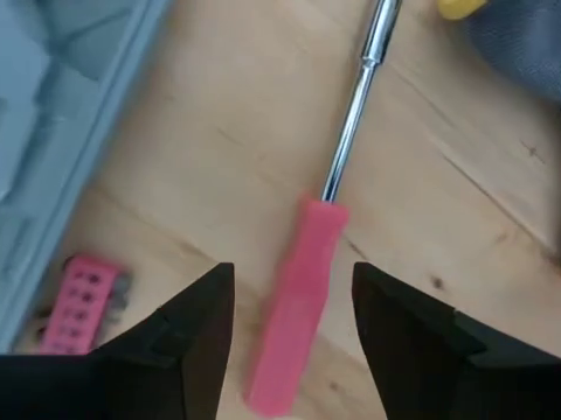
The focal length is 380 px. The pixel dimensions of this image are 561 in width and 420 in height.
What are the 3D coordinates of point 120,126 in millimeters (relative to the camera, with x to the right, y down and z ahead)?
(-57, -30, 131)

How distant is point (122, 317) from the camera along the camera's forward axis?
14.8 cm

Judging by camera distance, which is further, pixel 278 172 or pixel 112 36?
pixel 278 172

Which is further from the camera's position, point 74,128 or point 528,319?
point 528,319

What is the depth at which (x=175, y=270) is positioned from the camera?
0.146m

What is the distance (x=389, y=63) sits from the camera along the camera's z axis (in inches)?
5.41

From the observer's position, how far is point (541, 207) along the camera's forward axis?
159mm

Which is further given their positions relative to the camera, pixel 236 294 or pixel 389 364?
pixel 236 294

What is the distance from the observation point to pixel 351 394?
0.170m

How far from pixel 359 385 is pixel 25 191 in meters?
0.153

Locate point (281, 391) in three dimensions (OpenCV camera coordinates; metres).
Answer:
(0.000, 0.075, 0.156)

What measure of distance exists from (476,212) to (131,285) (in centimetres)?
13.9

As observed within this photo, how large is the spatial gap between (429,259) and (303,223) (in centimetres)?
5.6

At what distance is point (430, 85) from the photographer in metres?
0.141

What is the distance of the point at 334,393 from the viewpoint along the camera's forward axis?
169 mm

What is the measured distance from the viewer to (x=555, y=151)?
0.503 ft

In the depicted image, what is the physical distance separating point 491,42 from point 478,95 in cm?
3.0
